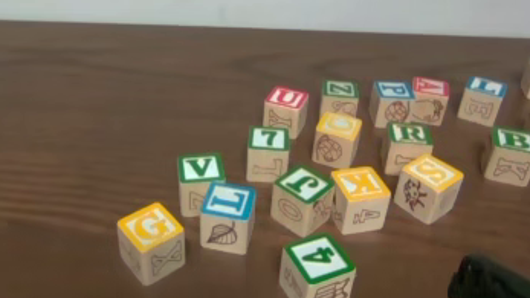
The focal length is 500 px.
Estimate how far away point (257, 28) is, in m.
0.614
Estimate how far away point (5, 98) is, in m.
0.476
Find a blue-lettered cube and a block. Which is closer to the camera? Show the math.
Blue-lettered cube: pixel (231, 199), depth ≈ 31.0 cm
Block: pixel (316, 275), depth ≈ 26.1 cm
Comparison: 26.1 < 31.0
Closer to the camera: block
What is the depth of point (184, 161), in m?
0.343
